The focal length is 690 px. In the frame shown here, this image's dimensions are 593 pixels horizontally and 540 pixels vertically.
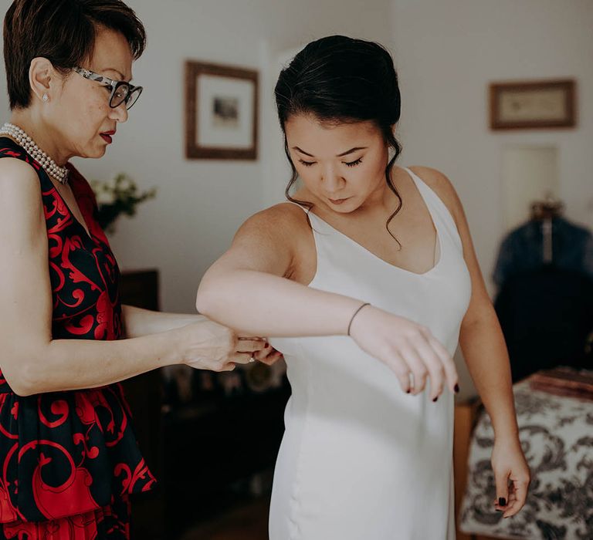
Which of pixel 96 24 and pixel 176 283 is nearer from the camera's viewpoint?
pixel 96 24

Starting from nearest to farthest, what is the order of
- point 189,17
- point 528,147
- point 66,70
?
point 66,70
point 189,17
point 528,147

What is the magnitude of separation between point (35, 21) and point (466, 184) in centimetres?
382

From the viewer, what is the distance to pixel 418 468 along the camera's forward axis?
1191 millimetres

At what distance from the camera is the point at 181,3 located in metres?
3.22

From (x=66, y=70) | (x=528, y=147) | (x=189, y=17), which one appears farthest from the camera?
(x=528, y=147)

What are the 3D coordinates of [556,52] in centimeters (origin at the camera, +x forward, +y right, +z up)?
(427, 160, 134)

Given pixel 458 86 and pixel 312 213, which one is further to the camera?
pixel 458 86

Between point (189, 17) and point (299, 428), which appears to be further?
point (189, 17)

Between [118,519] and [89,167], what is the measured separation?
1.91 meters

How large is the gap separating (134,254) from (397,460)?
2.18 metres

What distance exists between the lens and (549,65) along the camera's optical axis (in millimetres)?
4297

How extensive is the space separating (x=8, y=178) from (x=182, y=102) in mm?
2382

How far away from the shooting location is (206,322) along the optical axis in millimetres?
1199

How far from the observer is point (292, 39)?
3850mm

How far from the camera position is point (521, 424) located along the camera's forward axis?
9.06 feet

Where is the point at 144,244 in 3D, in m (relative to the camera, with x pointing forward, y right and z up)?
(3.16, -0.70, 0.11)

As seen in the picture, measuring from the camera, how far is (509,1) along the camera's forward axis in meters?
4.35

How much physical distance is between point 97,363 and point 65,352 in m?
0.05

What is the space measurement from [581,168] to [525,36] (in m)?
0.90

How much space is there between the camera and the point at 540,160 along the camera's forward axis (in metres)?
4.37

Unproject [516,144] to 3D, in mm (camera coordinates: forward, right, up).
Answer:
(4430, 1404, 802)

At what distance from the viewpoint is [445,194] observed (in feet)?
4.42
